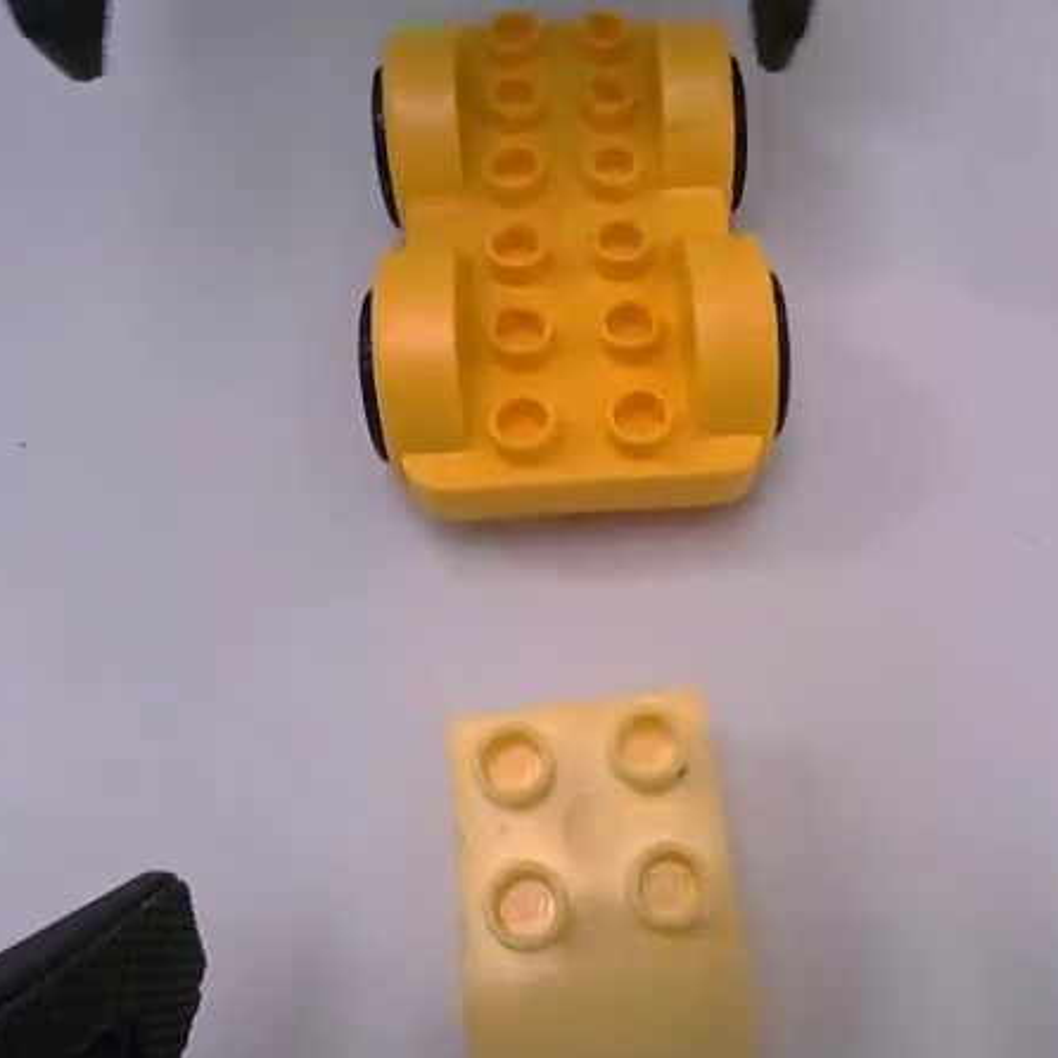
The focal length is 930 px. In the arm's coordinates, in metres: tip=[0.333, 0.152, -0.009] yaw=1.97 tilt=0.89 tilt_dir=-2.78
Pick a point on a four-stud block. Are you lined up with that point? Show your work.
Four-stud block: pixel (601, 916)
Going straight down, the gripper lands at: (639, 930)
Offset right in the image ≈ -0.004 m
Offset up in the image ≈ 0.002 m
Image right, in the arm's axes = (cos(yaw), sin(yaw)) = (cos(1.97), sin(1.97)) = (-0.389, 0.921)
Image up, in the arm's axes = (-sin(yaw), cos(yaw)) = (-0.921, -0.389)
Move = offset right × image right + offset up × image up = -0.004 × (-0.389, 0.921) + 0.002 × (-0.921, -0.389) = (0.000, -0.004) m
New position = tip + move = (0.333, 0.152) + (0.000, -0.004) = (0.333, 0.148) m
Distance to move = √(0.000² + (-0.004)²) = 0.004 m
Lined up (within 0.02 m)? 0.004 < 0.02, so yes
